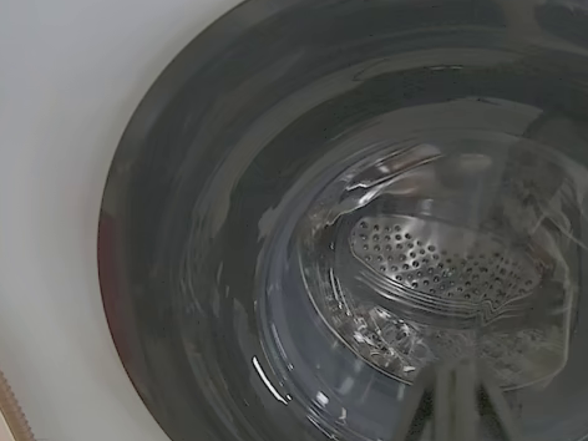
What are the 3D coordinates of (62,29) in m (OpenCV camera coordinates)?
(-0.141, -0.118, 0.466)

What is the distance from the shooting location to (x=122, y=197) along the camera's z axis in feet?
1.509

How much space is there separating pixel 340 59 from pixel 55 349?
361mm

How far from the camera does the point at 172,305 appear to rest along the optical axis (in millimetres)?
487

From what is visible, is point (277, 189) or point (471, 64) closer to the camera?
point (471, 64)

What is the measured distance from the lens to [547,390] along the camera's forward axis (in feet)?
1.559

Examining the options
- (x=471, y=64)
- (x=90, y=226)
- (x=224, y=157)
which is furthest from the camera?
(x=90, y=226)

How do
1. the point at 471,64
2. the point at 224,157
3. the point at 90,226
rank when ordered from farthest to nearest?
the point at 90,226 > the point at 224,157 > the point at 471,64

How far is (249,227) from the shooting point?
1.533 feet

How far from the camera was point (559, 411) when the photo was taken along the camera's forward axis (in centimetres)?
46.9

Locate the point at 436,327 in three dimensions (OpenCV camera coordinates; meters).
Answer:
(0.115, 0.087, 0.501)

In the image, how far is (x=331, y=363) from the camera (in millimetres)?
527

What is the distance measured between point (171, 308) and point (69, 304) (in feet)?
0.370

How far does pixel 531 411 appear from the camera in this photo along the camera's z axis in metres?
0.486

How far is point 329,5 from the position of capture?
38.6cm

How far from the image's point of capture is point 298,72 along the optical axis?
16.06 inches

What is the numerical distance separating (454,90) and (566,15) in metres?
0.079

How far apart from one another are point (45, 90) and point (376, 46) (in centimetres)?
23.2

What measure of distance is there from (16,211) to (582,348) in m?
0.445

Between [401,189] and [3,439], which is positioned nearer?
[401,189]

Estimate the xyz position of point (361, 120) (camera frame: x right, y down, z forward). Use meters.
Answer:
(0.045, -0.065, 0.423)

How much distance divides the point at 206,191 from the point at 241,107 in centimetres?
6.4
